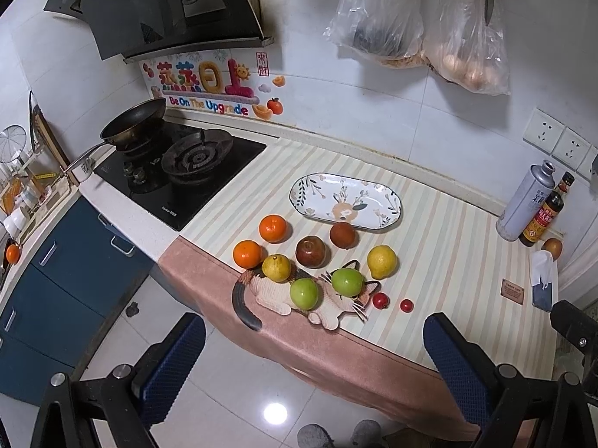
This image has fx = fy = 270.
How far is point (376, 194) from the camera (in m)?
0.665
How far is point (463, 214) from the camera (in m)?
0.636
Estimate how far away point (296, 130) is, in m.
0.802
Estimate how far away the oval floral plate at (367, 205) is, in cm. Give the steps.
Physical size ≈ 27.8 cm
Edges: (291, 189), (401, 211)
Size in the image = sqrt((401 - 291)^2 + (211 - 189)^2) = 112 px
Depth = focal length * physical size / size in the image = 270 * 27.8 / 112 = 67.0 cm
